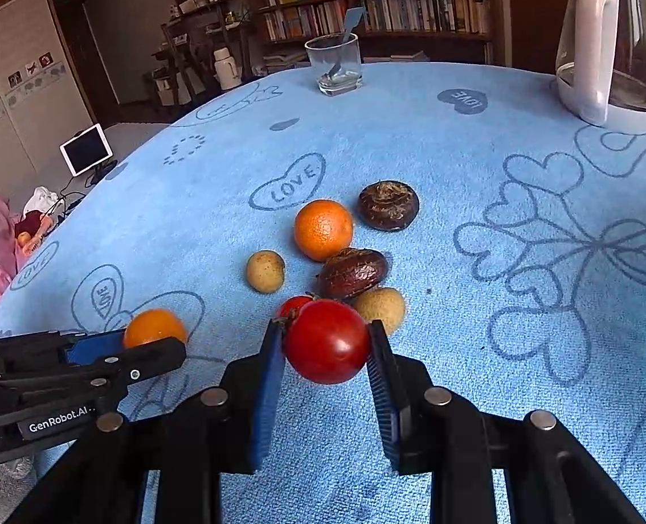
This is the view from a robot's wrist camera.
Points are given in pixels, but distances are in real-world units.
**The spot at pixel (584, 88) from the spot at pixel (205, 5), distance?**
120.7 in

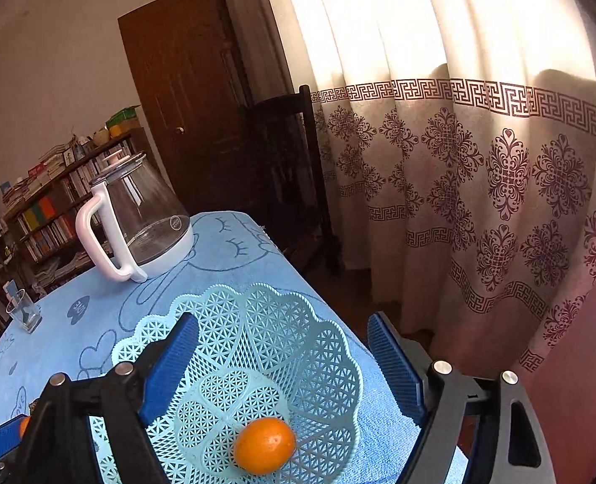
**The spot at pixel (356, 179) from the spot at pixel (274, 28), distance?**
41.1 in

